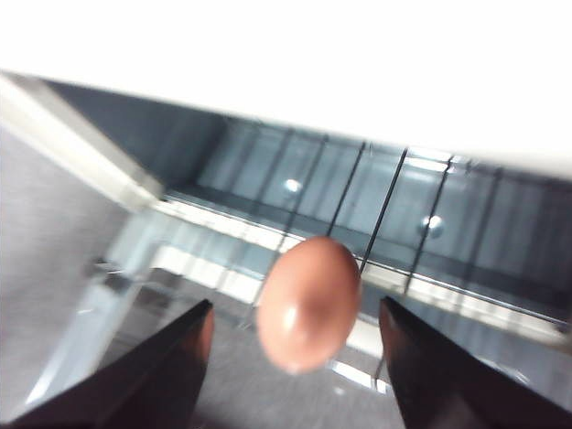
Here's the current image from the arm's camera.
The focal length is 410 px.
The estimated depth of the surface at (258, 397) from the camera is 26.6 centimetres.
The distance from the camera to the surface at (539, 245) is 22.6 centimetres.
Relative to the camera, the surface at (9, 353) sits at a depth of 33.8 centimetres.
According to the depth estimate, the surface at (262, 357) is 27.5 centimetres from the camera.
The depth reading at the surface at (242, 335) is 28.6 centimetres.
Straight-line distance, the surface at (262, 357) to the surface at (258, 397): 2.4 centimetres.
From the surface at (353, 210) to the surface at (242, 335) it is 11.5 centimetres.
